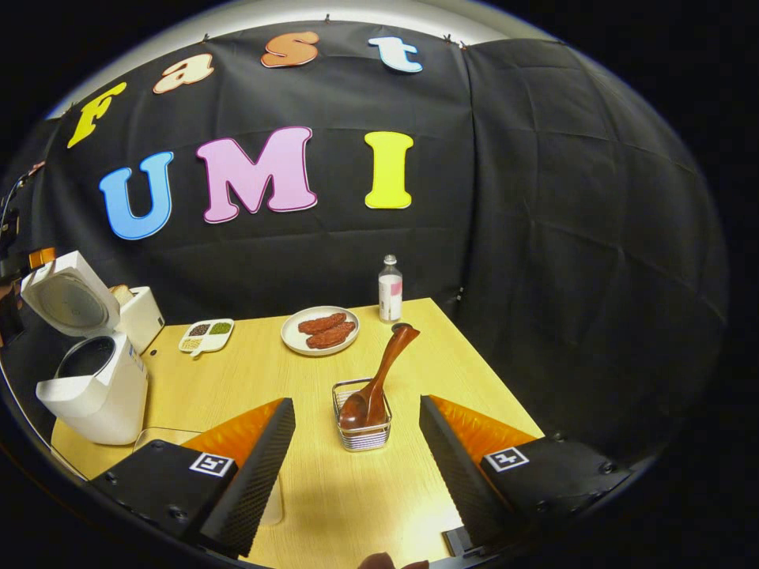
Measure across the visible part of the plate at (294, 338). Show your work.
True span ≈ 20.6 cm
Edge pixels: (281, 331), (359, 331)
Span in the image = 359 − 281 = 78 px
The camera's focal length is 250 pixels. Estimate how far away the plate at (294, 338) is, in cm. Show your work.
Distance = focal length × true span / span in the image = 250 × 20.6 / 78 = 66.0 cm
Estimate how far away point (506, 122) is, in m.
0.608
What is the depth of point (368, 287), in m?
0.910
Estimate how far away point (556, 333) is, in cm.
62.7
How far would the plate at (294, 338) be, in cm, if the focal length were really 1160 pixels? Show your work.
Distance = focal length × true span / span in the image = 1160 × 20.6 / 78 = 306.4 cm
